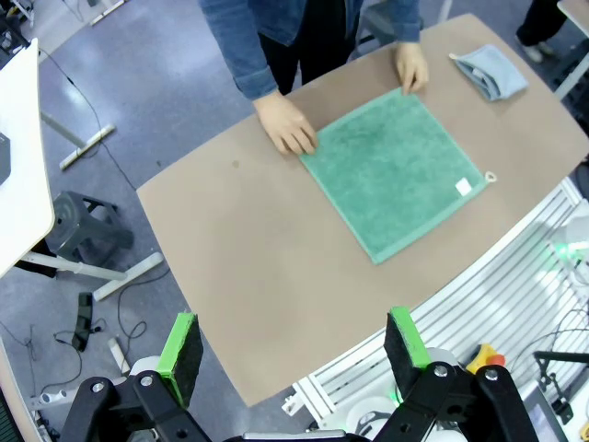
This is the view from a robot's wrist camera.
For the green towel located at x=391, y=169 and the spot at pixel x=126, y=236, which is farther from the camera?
It would be the spot at pixel x=126, y=236.

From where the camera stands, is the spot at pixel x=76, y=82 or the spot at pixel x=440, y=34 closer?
The spot at pixel x=440, y=34 is in front.

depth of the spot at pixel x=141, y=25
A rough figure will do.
The depth is 7 feet.

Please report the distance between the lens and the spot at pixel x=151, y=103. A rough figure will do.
It's about 6 feet away.

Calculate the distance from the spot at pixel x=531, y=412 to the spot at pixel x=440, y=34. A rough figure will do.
That's roughly 4 feet.

